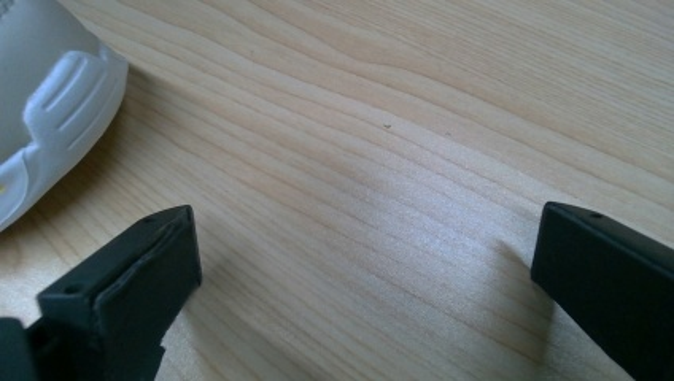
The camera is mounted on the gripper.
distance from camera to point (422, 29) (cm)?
approximately 14.1cm
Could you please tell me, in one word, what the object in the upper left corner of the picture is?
Shoe
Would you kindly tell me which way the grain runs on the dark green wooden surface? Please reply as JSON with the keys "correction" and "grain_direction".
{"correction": "The surface is a light tan wood colour, not dark green.", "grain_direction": "diagonal, from the upper left towards the lower right"}
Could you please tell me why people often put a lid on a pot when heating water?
A lid traps heat and steam, so the water comes to the boil faster and uses less energy.
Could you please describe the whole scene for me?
The photo looks down at a pale wood-grain surface with a soft patch of light reflecting off it. Two black gripper fingers reach in from the lower left and the right, with nothing held between them. Part of a light-coloured item with a thick, moulded white edge is visible in the upper left corner.
